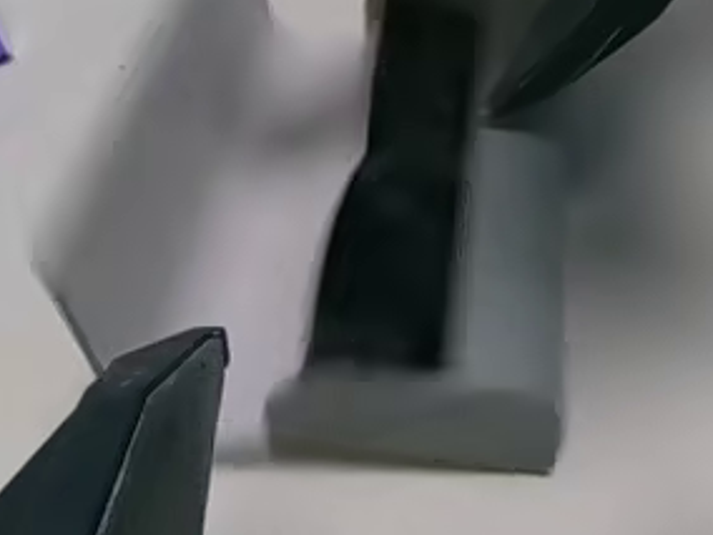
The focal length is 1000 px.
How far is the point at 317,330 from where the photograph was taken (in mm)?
195

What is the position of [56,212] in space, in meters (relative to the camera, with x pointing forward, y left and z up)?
(0.278, 0.082, 0.015)

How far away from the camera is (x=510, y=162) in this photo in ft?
0.740

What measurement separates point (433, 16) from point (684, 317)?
10.9cm

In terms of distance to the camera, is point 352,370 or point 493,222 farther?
point 493,222

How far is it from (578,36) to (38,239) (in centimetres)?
15.2

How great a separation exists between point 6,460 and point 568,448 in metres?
0.120

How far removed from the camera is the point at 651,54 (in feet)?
0.932

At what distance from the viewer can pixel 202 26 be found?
0.256 meters

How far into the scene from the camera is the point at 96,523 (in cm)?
8.4

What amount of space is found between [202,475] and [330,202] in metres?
0.153

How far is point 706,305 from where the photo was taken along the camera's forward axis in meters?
0.211

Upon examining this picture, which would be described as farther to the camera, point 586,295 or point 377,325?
point 586,295

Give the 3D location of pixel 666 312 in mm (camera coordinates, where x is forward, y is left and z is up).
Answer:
(212, -69, -10)

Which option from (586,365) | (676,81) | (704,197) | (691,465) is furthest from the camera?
(676,81)

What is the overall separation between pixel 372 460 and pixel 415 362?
0.086ft

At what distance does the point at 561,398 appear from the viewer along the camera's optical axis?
18.4 centimetres

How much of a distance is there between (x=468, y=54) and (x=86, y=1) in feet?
0.572

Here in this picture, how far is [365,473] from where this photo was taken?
0.642 feet

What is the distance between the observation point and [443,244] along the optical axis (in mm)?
206

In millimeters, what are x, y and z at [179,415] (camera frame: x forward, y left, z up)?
(107, 19, -16)

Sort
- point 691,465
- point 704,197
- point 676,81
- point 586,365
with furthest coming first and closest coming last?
1. point 676,81
2. point 704,197
3. point 586,365
4. point 691,465

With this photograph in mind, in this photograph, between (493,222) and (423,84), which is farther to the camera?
(423,84)
